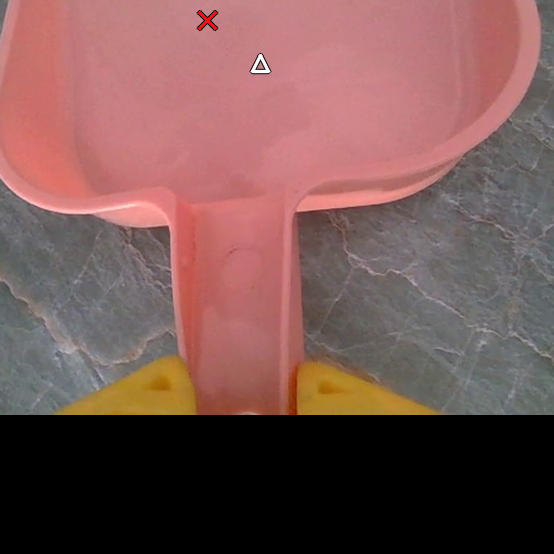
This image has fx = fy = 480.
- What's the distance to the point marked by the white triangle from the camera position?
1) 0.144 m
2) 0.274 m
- 1)
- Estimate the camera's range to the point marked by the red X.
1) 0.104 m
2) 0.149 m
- 2)
